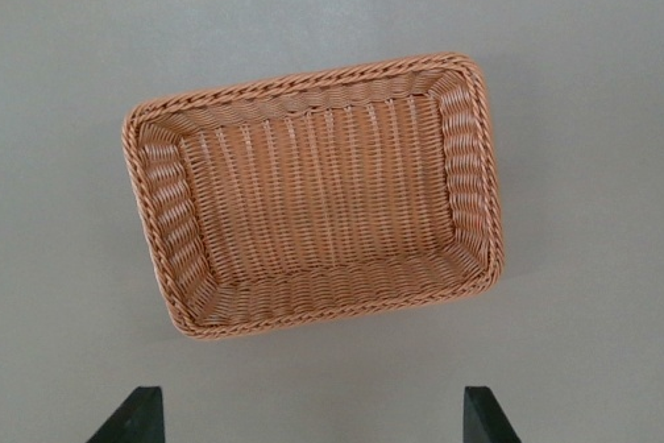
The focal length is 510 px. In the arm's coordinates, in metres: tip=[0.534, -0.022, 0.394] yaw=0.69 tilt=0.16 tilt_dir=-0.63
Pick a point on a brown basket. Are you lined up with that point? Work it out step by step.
Brown basket: at (323, 195)
Where the gripper would land: (321, 173)
Error right in the picture ≈ 0.001 m
Error up in the picture ≈ -0.024 m
Picture right, in the arm's axes = (cos(yaw), sin(yaw)) = (cos(0.69), sin(0.69)) = (0.771, 0.637)
Picture up, in the arm's axes = (-sin(yaw), cos(yaw)) = (-0.637, 0.771)
Move = error right * picture right + error up * picture up = 0.001 * (0.771, 0.637) + (-0.024) * (-0.637, 0.771) = (0.016, -0.018) m
Target = tip + move = (0.534, -0.022) + (0.016, -0.018) = (0.550, -0.040) m
Length of the move = sqrt(0.016^2 + (-0.018)^2) = 0.024 m
Lined up (within 0.02 m)? 0.024 >= 0.02, so no
